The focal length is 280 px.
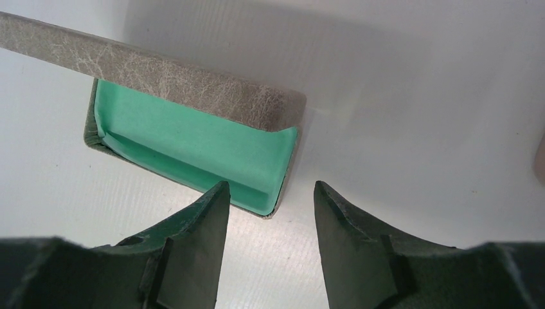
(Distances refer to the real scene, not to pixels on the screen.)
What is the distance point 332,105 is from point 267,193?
0.07 m

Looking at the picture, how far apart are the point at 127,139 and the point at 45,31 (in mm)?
103

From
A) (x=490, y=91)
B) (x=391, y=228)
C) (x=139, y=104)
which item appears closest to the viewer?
(x=391, y=228)

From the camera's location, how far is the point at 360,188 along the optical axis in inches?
7.05

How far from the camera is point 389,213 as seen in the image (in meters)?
0.18

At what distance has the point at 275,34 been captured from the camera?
0.18 metres

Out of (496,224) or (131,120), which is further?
(131,120)

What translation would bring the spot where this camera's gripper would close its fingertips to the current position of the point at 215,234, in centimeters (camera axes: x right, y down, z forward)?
(-2.2, 1.4, -4.0)

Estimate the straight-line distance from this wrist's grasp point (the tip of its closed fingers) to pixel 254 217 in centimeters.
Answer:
6.0

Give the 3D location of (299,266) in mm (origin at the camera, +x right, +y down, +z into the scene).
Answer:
(18, 79, 196)

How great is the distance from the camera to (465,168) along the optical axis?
0.532 ft

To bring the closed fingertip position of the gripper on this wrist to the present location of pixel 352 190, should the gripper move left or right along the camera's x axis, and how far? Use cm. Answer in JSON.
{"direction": "right", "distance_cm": 5.3}

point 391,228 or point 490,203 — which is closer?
point 391,228

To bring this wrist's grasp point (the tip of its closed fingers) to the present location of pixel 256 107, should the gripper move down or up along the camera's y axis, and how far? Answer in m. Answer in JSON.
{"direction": "up", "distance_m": 0.035}

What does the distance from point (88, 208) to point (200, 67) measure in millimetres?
204

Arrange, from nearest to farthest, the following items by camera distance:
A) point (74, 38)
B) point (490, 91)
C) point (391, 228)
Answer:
1. point (391, 228)
2. point (74, 38)
3. point (490, 91)

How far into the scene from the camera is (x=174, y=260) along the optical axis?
6.5cm

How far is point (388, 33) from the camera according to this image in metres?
0.17

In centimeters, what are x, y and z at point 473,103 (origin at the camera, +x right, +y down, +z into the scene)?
(11.4, -3.0, 15.8)

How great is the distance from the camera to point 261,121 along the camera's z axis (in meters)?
0.10

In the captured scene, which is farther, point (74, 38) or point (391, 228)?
point (74, 38)

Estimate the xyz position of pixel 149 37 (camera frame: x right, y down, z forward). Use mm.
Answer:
(-95, -88, 207)

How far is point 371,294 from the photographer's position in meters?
0.07

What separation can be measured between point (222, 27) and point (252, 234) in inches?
5.84

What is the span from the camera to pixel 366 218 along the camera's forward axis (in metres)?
0.09

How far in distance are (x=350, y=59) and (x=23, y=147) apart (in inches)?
11.65

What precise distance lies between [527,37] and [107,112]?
0.916 feet
